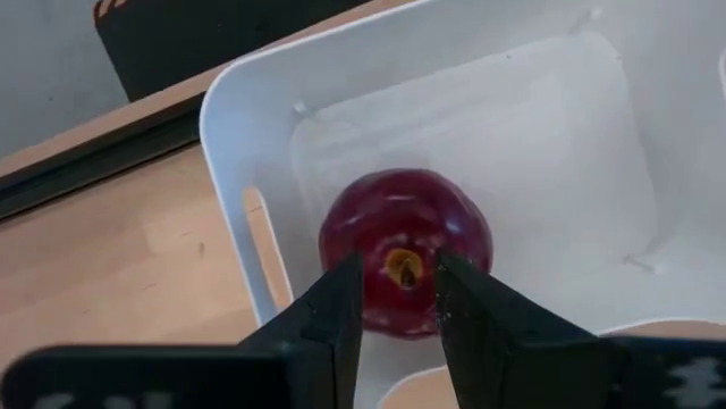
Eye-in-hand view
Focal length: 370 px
Query: I'd like the distance from the camera to the surface at (217, 26). Report lengths in cm. Return JSON.
Result: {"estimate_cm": 21.9}
Query: please estimate depth for the apple at pixel (405, 264)
Report lengths in cm. Return JSON.
Result: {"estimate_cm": 12.7}
Query: Could you estimate how far the surface at (190, 82) is from the camera (cm)? Return JSON.
Result: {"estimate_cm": 21.1}
Query: Of the surface at (119, 113) and the surface at (498, 364), which one is farther from the camera? Return JSON.
Result: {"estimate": "surface at (119, 113)"}
Query: What distance is there between the surface at (298, 249) and the apple at pixel (405, 264) (cm)? Return JSON.
Result: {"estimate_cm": 7.5}
Query: Tell me the distance from the viewpoint to the surface at (386, 123). Report lengths in cm. Return JSON.
Result: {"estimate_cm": 20.6}
